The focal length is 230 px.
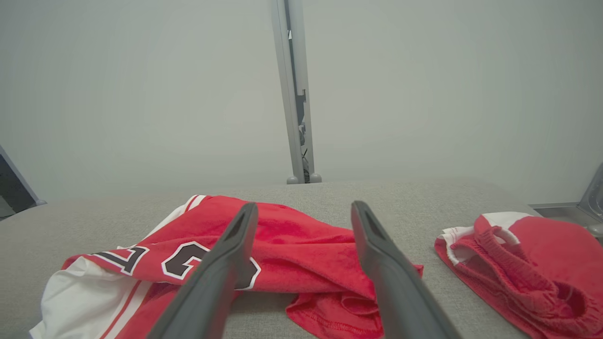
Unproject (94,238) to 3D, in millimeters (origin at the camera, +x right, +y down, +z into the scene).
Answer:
(-322, 77, 354)

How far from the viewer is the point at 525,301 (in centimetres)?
17.4

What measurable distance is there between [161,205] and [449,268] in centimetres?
46.4

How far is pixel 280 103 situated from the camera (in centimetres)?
65.4

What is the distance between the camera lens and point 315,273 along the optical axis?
0.636 feet

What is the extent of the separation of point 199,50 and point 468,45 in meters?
0.675

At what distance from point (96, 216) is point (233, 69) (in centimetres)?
46.0

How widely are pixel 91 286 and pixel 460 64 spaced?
2.648ft

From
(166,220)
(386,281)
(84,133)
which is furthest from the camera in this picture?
(84,133)

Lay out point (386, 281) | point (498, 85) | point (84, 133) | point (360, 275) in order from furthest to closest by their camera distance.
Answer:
point (84, 133) > point (498, 85) > point (360, 275) > point (386, 281)

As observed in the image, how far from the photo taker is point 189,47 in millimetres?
590

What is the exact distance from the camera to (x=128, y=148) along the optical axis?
730mm

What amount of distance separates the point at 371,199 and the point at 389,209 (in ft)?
0.123

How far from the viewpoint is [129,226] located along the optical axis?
1.231ft

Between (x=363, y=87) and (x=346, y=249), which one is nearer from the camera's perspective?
(x=346, y=249)

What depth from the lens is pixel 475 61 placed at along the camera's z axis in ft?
1.871

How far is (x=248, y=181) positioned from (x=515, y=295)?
69.9cm

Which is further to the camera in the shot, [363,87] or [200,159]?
[200,159]

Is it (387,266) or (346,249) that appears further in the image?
(346,249)

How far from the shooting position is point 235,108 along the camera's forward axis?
0.664m

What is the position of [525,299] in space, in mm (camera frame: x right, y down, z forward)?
(175, 86, 172)

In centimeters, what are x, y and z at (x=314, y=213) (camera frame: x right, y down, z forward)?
(2.0, 3.8, 35.9)

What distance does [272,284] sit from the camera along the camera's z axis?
190mm
